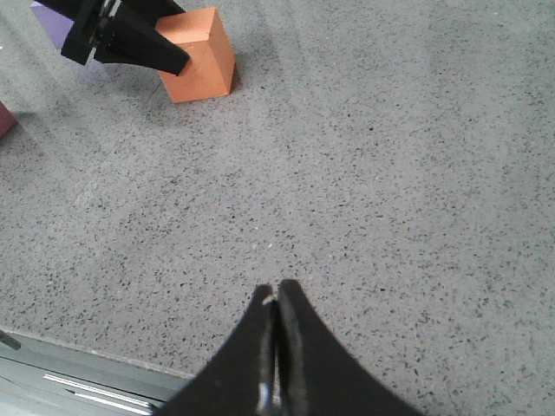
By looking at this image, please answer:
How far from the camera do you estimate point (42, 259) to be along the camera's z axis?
0.333 meters

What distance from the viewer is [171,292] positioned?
0.287 metres

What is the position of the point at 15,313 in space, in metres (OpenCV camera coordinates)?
(-0.183, 0.081, 0.304)

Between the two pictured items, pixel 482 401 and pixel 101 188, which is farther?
pixel 101 188

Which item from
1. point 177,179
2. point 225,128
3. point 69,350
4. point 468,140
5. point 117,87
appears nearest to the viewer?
point 69,350

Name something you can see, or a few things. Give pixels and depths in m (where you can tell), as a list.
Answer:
- metal rail [79,385]
- orange cube [201,61]: 0.397 m

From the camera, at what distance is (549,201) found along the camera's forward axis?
0.885ft

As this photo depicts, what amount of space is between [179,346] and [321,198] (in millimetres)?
138

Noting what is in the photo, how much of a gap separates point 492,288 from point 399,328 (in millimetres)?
58

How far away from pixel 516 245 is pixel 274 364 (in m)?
0.223

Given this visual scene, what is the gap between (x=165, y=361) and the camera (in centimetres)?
25.6

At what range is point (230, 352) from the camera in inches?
3.09

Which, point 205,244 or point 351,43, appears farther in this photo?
point 351,43

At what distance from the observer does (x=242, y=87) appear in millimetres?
427

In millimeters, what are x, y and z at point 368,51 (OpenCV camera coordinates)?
(92, -144, 421)

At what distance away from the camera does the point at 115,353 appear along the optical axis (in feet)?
0.875

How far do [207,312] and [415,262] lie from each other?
13.3 centimetres

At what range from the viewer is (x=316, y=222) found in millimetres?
299
